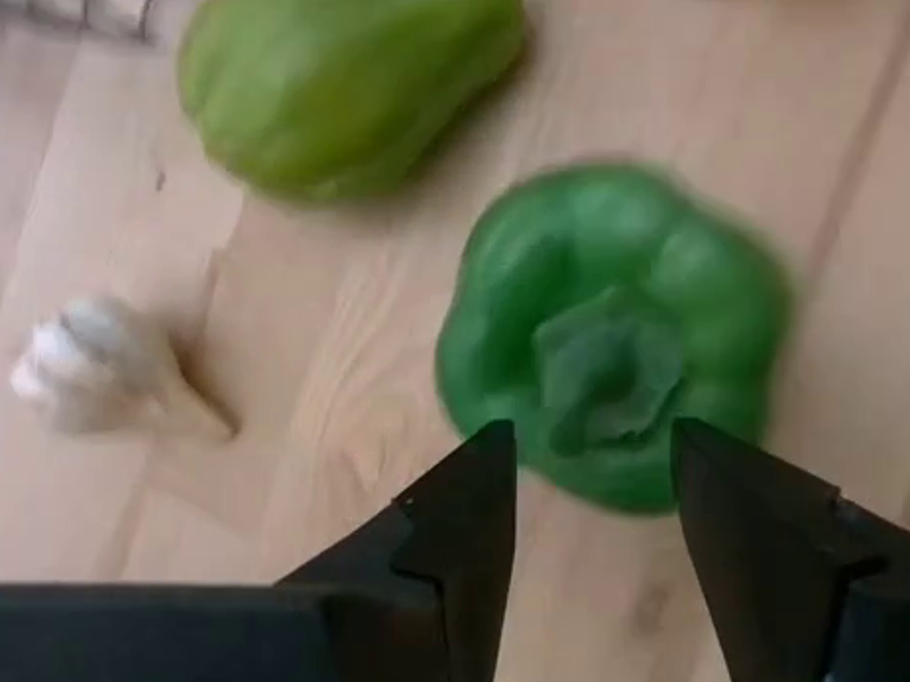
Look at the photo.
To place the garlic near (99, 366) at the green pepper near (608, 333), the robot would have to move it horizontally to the right in the image.
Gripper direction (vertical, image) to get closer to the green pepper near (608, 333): up.
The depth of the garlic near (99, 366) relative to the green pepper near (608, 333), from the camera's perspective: farther.
